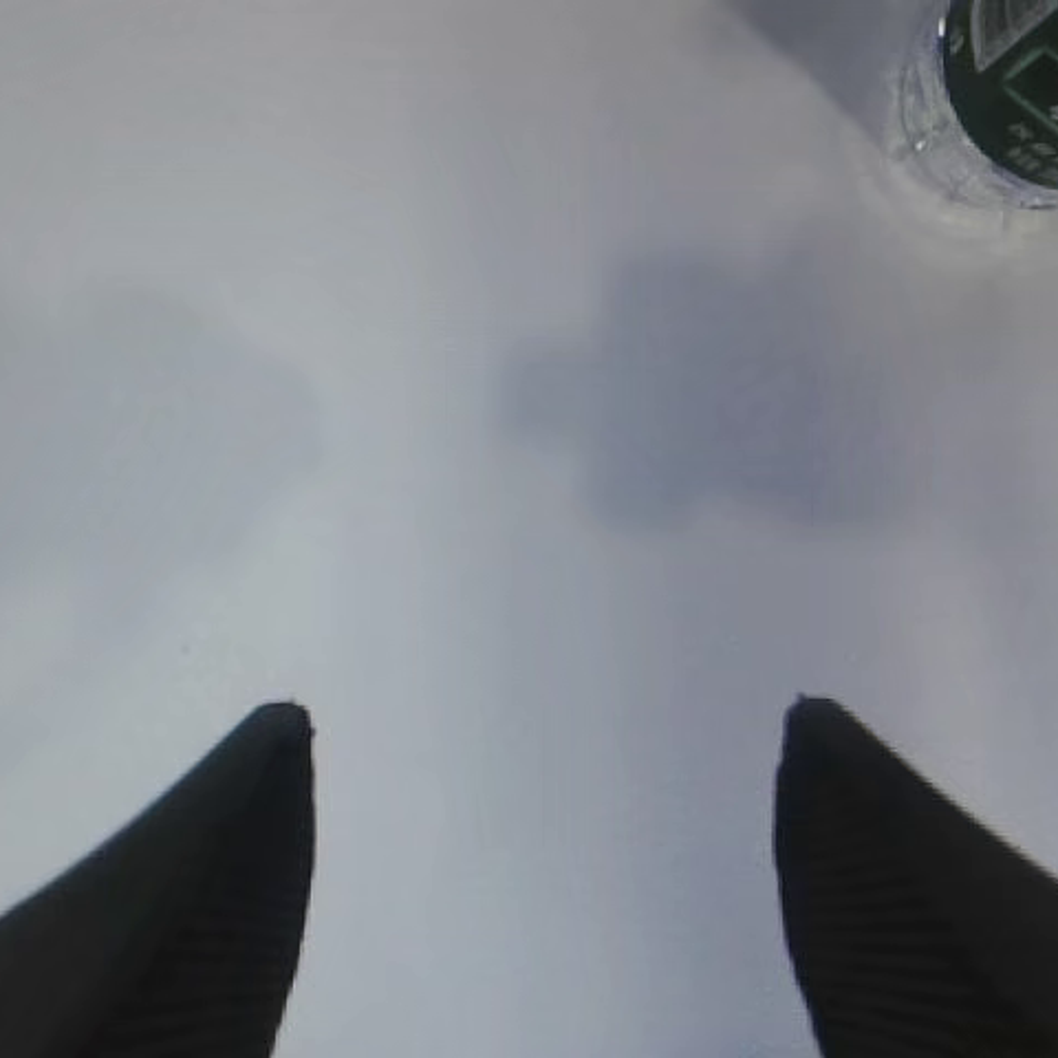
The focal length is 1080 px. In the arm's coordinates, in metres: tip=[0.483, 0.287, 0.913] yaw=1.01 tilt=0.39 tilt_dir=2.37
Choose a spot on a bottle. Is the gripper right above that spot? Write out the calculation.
Bottle: pixel (1034, 104)
Going straight down, the gripper lands at: (490, 634)
Gap right in the image ≈ 0.103 m
Gap up in the image ≈ 0.110 m
Image right, in the arm's axes = (cos(yaw), sin(yaw)) = (cos(1.01), sin(1.01)) = (0.532, 0.847)
Image up, in the arm's axes = (-sin(yaw), cos(yaw)) = (-0.847, 0.532)
Move = gap right · image right + gap up · image up = 0.103 · (0.532, 0.847) + 0.110 · (-0.847, 0.532) = (-0.038, 0.146) m
Goal = tip + move = (0.483, 0.287) + (-0.038, 0.146) = (0.445, 0.433) m
Length of the move = √((-0.038)² + 0.146²) = 0.151 m
Lined up (within 0.02 m)? 0.151 ≥ 0.02, so no
